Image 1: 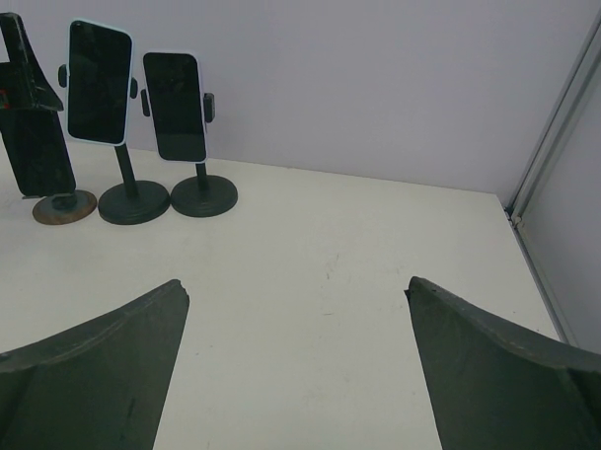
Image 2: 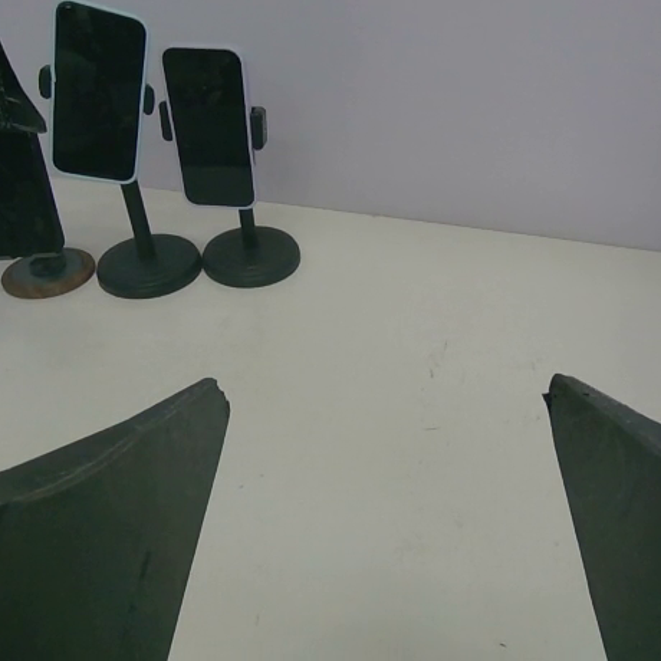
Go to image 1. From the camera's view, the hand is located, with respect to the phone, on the right.
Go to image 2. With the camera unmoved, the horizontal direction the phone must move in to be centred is right.
